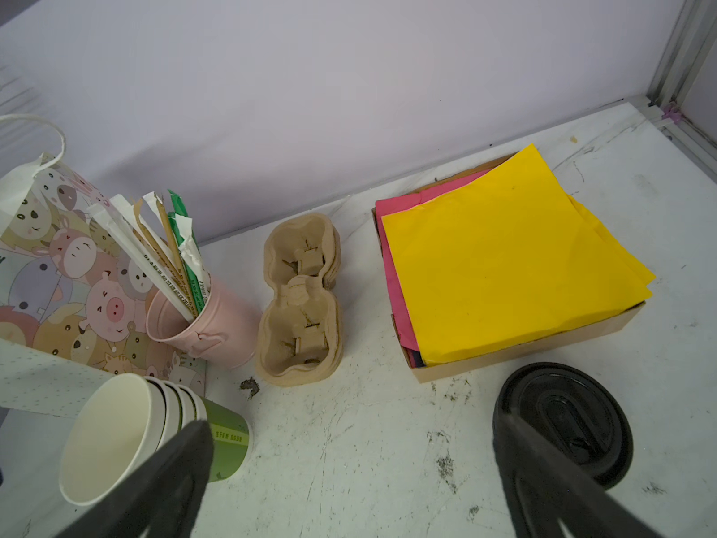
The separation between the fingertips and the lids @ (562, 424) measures 23 centimeters.
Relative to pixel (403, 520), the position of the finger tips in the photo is higher.
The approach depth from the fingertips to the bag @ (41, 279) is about 18 centimeters.
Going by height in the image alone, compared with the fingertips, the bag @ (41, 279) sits higher.
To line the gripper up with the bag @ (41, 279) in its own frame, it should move 27 centimeters to the left and 5 centimeters down.
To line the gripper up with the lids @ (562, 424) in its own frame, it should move 17 centimeters to the right and 13 centimeters down.
